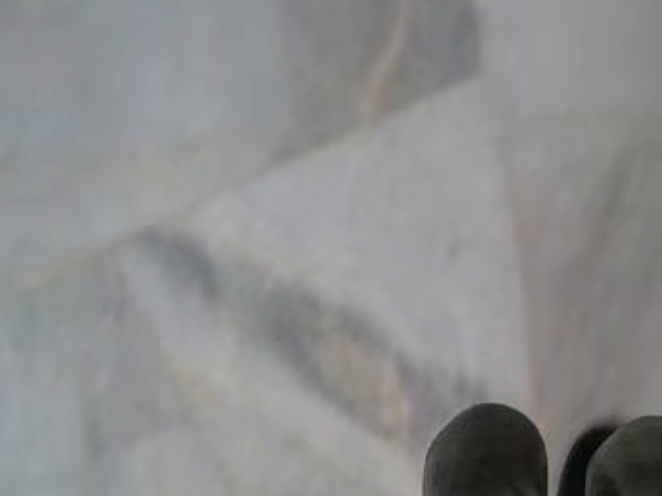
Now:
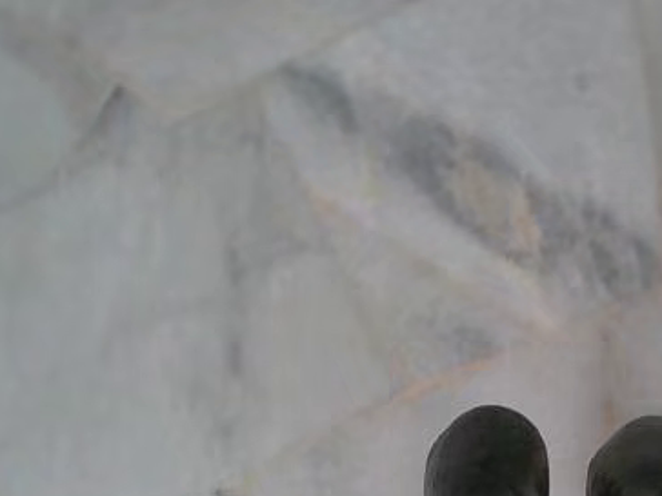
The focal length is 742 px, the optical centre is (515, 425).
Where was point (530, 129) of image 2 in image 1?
[399, 300]
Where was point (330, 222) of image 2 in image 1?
[193, 395]
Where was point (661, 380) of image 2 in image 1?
out of view
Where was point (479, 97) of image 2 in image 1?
[346, 265]
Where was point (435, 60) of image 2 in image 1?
[301, 226]
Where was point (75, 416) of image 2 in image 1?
out of view
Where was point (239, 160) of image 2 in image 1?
[97, 329]
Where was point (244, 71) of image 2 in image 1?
[101, 235]
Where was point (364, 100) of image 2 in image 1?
[227, 267]
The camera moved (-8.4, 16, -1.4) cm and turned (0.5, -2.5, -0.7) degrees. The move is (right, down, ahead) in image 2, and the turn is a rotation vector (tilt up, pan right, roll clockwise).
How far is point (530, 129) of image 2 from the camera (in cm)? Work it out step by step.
Match in image 1: (399, 300)
Lens distortion: small
Without the rotation = (399, 300) rotated by (-0.5, 2.5, 0.7) degrees = (434, 306)
Disparity in y = 306 - 129 = 177 px
Pixels from centre = 306 - 425 = -119 px
Depth = (focal length * move down - pixels from centre * move ahead) / disparity = (742 * 16 - (-119) * (-1.4)) / 177 = (11872 - 166.6) / 177 = 11705.4 / 177 = 66.1 cm
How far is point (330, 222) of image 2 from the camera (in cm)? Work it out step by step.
Match in image 1: (193, 395)
Lens distortion: small
Without the rotation = (193, 395) rotated by (-0.5, 2.5, 0.7) degrees = (231, 398)
Disparity in y = 398 - 222 = 176 px
Pixels from centre = 398 - 425 = -27 px
Depth = (focal length * move down - pixels from centre * move ahead) / disparity = (742 * 16 - (-27) * (-1.4)) / 176 = (11872 - 37.8) / 176 = 11834.2 / 176 = 67.2 cm
